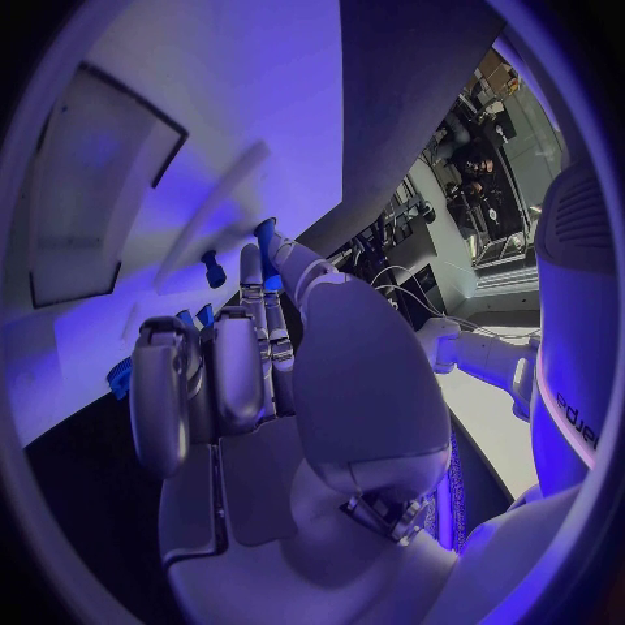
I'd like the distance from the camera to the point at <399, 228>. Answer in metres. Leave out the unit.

1.33

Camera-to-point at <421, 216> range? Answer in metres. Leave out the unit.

1.22

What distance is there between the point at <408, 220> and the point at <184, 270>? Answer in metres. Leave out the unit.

1.67

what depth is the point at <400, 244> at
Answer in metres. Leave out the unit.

1.35

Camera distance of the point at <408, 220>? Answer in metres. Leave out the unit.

1.31

